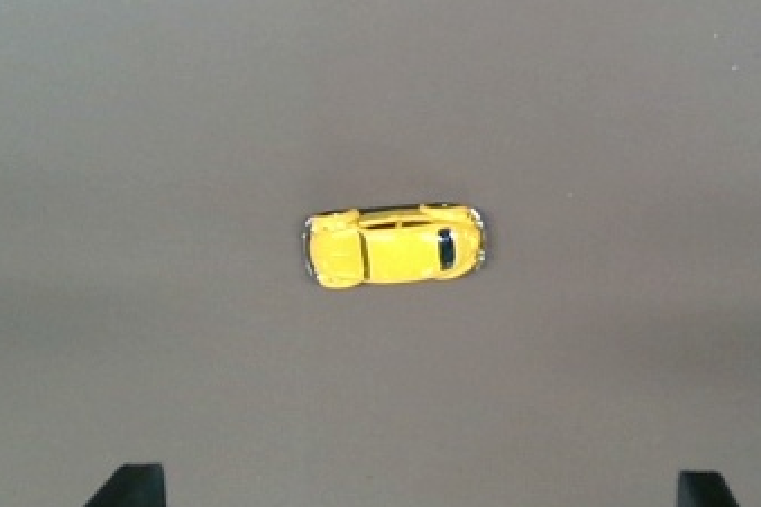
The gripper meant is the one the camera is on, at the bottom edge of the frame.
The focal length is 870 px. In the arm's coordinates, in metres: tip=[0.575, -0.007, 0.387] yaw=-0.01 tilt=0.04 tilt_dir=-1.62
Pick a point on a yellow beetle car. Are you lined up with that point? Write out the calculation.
Yellow beetle car: at (418, 243)
Spot straight below the gripper: (463, 173)
Error right in the picture ≈ -0.027 m
Error up in the picture ≈ -0.036 m
Picture right, in the arm's axes = (cos(yaw), sin(yaw)) = (cos(-0.01), sin(-0.01)) = (1.000, -0.010)
Picture up, in the arm's axes = (-sin(yaw), cos(yaw)) = (0.010, 1.000)
Move = error right * picture right + error up * picture up = -0.027 * (1.000, -0.010) + (-0.036) * (0.010, 1.000) = (-0.027, -0.036) m
Target = tip + move = (0.575, -0.007) + (-0.027, -0.036) = (0.548, -0.043) m
Distance to move = sqrt((-0.027)^2 + (-0.036)^2) = 0.045 m
Lined up (within 0.02 m)? 0.045 >= 0.02, so no
